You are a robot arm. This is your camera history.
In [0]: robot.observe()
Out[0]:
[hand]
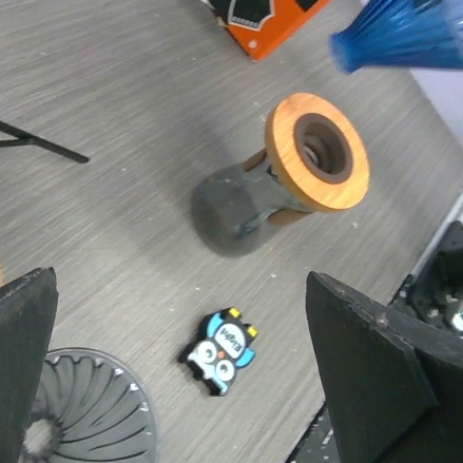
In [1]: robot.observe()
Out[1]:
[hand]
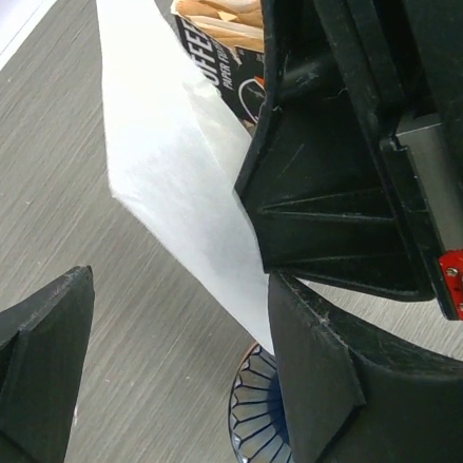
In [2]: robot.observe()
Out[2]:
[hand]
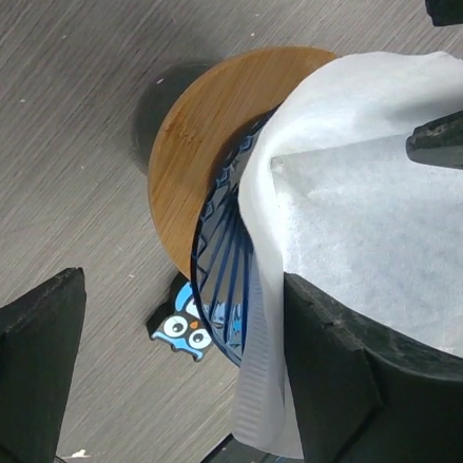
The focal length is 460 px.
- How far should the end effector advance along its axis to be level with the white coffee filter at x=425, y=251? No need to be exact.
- 5 mm
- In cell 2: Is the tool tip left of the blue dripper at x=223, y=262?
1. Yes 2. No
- 1. Yes
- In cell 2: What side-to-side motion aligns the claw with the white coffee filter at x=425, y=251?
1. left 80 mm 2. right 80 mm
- 2. right 80 mm
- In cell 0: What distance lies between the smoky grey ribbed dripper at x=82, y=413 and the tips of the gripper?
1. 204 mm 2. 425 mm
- 1. 204 mm
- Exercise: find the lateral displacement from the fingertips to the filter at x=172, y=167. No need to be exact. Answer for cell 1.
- Left 2 mm
